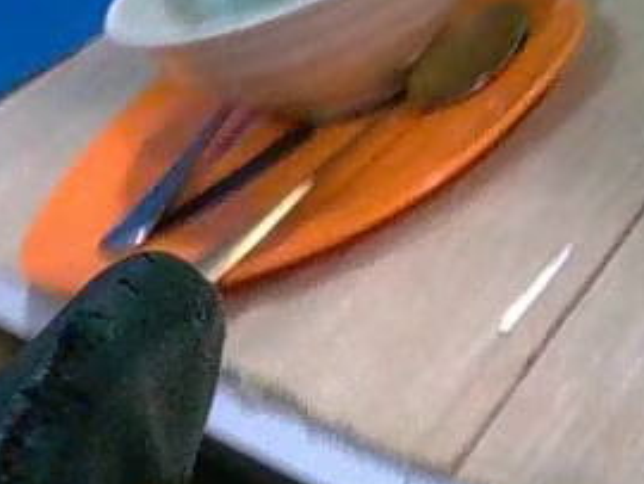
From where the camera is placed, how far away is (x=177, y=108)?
1.473 feet

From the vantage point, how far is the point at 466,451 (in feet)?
0.766

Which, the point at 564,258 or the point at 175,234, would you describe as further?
the point at 175,234

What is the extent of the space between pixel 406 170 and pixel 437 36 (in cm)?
8.3

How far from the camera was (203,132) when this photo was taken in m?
0.406

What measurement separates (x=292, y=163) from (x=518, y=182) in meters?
0.097

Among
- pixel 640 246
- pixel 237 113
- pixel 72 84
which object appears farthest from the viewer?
pixel 72 84

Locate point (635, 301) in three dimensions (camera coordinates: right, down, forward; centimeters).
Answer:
(8.1, 1.6, 24.4)

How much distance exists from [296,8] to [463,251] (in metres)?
0.095

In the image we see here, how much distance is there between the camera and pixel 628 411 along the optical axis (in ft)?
0.716

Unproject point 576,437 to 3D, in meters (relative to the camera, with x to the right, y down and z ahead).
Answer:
(0.059, 0.045, 0.220)

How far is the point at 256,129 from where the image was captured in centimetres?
39.6

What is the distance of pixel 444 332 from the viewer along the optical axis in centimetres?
26.7

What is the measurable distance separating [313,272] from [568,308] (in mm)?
90

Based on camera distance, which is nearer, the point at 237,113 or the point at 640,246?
the point at 640,246

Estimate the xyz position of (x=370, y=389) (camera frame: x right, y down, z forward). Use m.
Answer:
(0.014, 0.040, 0.264)

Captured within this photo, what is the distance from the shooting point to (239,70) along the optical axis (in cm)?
33.3

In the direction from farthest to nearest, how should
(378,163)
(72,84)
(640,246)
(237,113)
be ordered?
(72,84) > (237,113) > (378,163) > (640,246)

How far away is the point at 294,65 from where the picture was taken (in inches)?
13.02

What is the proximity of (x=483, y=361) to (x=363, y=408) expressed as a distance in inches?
1.34

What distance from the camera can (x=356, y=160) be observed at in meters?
0.348

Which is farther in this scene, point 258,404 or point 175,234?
point 175,234

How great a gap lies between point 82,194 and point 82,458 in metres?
0.360
